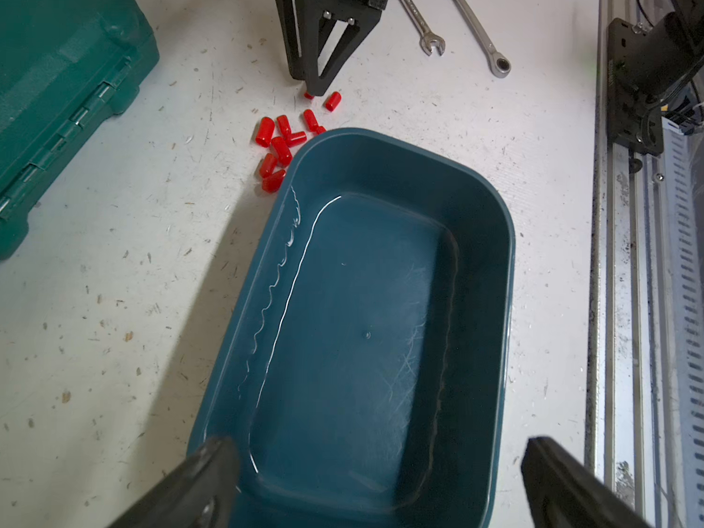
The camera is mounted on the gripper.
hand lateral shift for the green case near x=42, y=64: 20.9 cm to the left
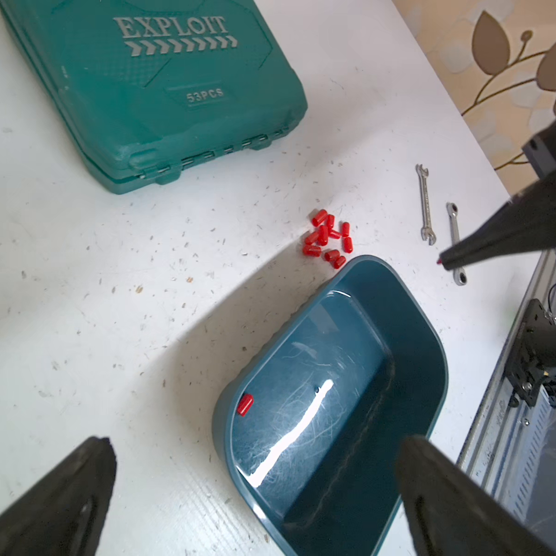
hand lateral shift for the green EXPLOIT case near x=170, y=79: 7.3 cm to the left
